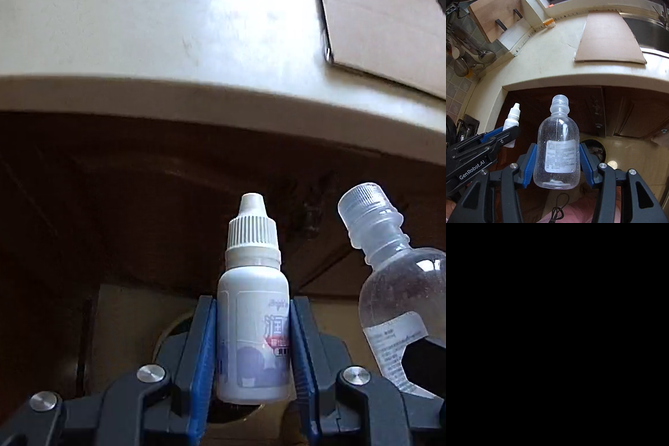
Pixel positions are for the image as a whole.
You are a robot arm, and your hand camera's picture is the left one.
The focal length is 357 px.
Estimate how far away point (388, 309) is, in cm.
13.6
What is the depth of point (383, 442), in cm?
5.3
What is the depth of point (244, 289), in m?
0.106
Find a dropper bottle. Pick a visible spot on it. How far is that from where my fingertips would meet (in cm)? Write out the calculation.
Where the fingertips would meet: pixel (245, 310), depth ≈ 13.1 cm
Dropper bottle: pixel (254, 317), depth ≈ 10.2 cm
Ahead = object depth - fingertip depth = 10.2 - 13.1 = -2.9 cm
Right of the fingertips ≈ 0.3 cm
Down from the fingertips ≈ -0.5 cm
Total distance = sqrt(ahead^2 + right^2 + down^2) = sqrt((-2.9)^2 + 0.3^2 + (-0.5)^2) = 3.0 cm
